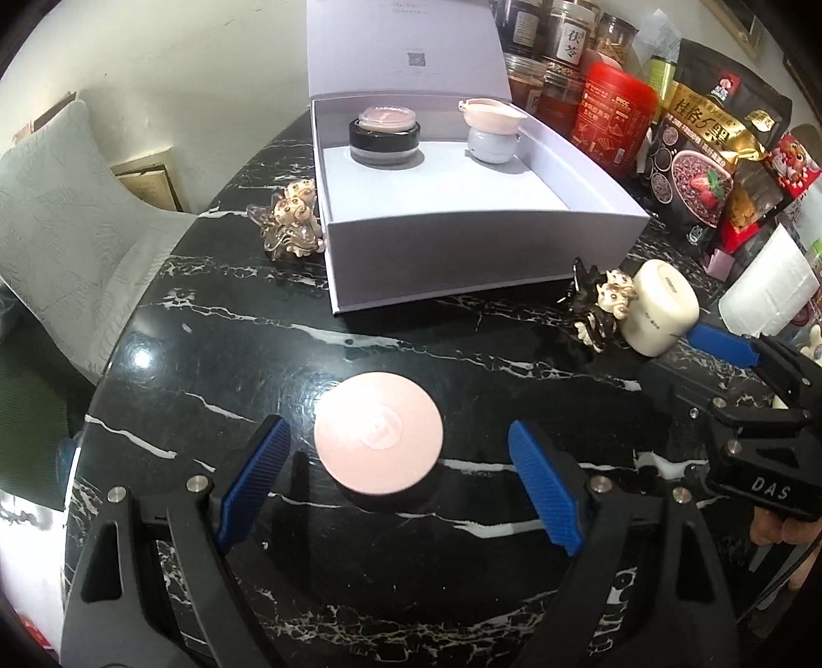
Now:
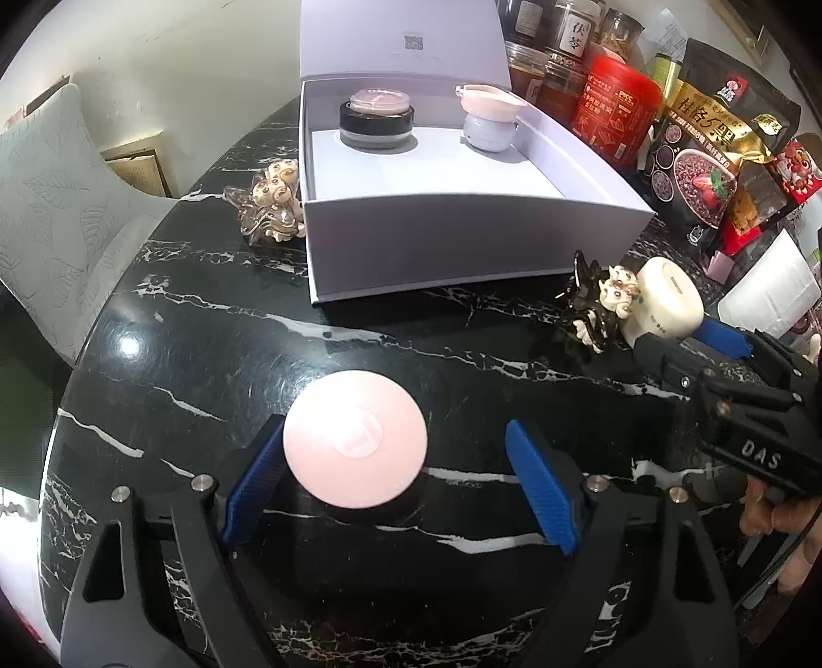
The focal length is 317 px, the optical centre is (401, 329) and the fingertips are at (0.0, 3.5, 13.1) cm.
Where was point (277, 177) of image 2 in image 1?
[297, 197]
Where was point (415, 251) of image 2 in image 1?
[427, 264]
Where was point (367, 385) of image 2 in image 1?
[386, 385]
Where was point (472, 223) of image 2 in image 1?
[478, 238]
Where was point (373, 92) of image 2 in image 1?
[380, 109]
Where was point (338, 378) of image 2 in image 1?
[360, 380]
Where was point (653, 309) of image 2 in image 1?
[648, 308]
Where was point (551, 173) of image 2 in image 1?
[553, 183]
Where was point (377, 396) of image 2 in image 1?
[397, 394]
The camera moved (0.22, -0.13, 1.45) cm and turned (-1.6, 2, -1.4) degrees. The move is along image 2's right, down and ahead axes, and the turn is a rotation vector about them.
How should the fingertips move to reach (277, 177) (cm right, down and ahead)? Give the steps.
In image 1: (297, 197)
Lens distortion: too large to triangulate
Depth by eye ≈ 14.7 cm
Right of the camera ≈ -6.7 cm
Down from the camera ≈ -8.2 cm
From the fingertips = (right, down, depth) − fingertips = (-6.7, -8.2, 14.7) − (0.0, 3.5, 13.1) = (-6.7, -11.7, 1.6) cm
Between the fingers? no
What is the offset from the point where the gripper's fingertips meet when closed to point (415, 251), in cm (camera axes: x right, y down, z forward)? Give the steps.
In image 1: (427, 264)
Lens distortion: small
Without the rotation = (427, 264) rotated by (1.6, -2, 1.4) degrees = (418, 255)
Parallax in y = 255 − 251 = 4 px, too small to triangulate
Depth by eye ≈ 14.0 cm
Right of the camera = (x − centre x) × depth ÷ focal length = (415 − 401) × 14.0 ÷ 317 = 0.6 cm
Down from the camera = (y − centre y) × depth ÷ focal length = (251 − 329) × 14.0 ÷ 317 = -3.4 cm
From the fingertips = (right, down, depth) − fingertips = (0.6, -3.4, 14.0) − (0.0, 3.5, 13.1) = (0.6, -6.9, 0.9) cm
Between the fingers? no
